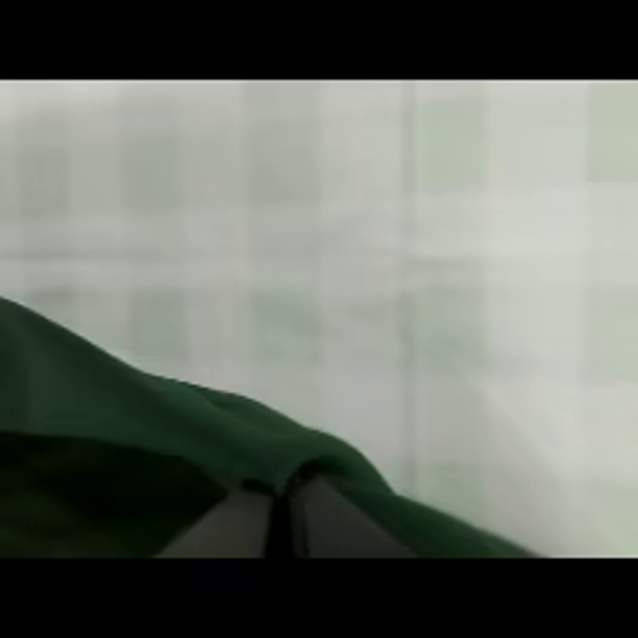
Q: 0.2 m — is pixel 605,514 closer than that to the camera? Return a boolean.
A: false
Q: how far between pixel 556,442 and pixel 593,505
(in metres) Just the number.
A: 0.030
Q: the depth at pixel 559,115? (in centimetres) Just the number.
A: 28.1
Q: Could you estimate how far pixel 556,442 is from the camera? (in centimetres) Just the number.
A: 29.0
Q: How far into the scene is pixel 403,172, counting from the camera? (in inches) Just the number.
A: 12.3
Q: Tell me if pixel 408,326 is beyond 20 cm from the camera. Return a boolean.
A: true
